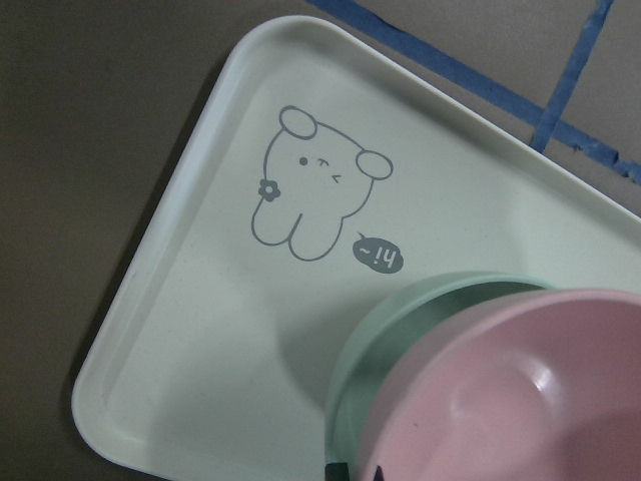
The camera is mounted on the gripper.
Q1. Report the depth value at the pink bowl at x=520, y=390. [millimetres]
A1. 195

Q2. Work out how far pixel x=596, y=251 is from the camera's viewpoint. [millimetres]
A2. 258

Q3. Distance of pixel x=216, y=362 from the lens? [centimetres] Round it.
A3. 23

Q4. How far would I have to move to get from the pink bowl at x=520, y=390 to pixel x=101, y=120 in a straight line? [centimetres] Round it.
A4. 21

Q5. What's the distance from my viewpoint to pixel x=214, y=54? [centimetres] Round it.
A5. 20

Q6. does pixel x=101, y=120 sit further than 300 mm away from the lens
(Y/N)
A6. N.

